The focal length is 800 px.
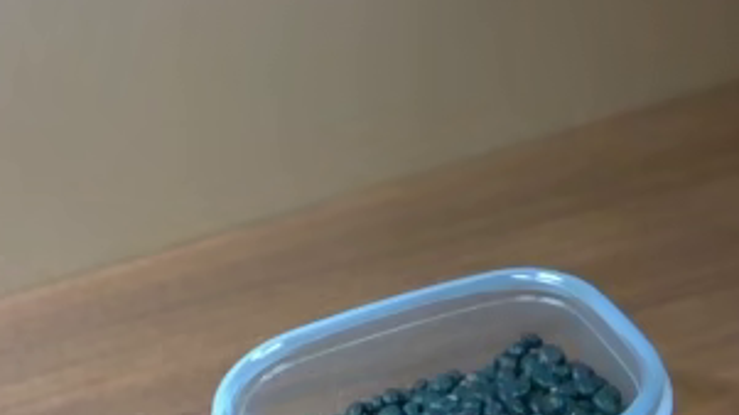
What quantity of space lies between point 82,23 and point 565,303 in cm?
39.6

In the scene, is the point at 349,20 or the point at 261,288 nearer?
the point at 261,288

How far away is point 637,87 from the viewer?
654 millimetres

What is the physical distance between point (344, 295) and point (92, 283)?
223 millimetres

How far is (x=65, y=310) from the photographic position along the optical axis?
56.9 centimetres

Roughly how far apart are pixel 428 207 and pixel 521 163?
88 mm

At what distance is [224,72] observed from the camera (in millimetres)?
584

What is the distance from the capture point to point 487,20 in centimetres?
60.8

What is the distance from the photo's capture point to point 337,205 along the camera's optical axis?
2.052ft

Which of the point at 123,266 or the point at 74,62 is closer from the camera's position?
the point at 74,62

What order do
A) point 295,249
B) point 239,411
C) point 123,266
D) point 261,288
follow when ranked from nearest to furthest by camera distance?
point 239,411 → point 261,288 → point 295,249 → point 123,266

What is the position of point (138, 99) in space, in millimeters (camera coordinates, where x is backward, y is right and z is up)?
(-579, -171, 80)

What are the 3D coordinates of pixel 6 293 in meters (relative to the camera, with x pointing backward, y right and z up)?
(-0.617, -0.292, -0.069)

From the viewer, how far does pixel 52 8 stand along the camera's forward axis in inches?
21.38

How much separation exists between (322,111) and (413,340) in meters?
0.303

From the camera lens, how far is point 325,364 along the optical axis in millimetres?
339

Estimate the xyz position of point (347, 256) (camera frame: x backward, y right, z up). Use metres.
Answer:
(-0.548, -0.016, -0.034)

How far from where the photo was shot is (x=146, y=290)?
22.38 inches

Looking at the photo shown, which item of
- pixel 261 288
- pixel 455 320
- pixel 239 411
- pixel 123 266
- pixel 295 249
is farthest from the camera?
pixel 123 266

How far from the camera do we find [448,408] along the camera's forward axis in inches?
12.36

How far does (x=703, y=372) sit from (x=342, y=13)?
349mm

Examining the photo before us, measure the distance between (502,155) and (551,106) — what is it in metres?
0.056

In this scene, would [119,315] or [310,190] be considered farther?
[310,190]
